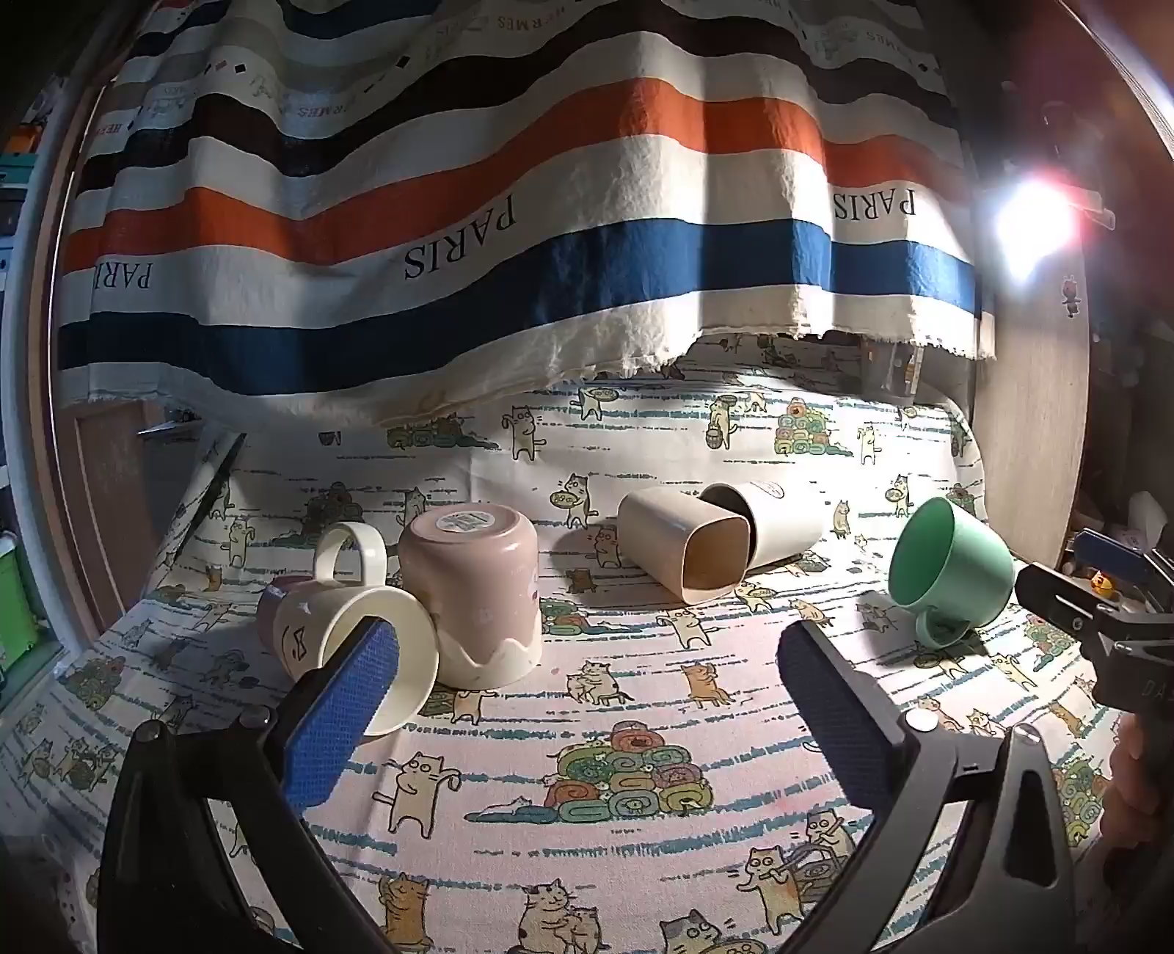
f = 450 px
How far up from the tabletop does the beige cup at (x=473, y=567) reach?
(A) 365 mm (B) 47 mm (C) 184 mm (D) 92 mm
D
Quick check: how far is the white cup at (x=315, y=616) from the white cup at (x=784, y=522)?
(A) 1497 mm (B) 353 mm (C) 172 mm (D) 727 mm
B
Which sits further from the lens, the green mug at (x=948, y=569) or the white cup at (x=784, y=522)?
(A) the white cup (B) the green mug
A
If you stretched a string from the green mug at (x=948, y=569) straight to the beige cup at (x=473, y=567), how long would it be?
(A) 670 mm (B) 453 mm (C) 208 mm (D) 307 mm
D
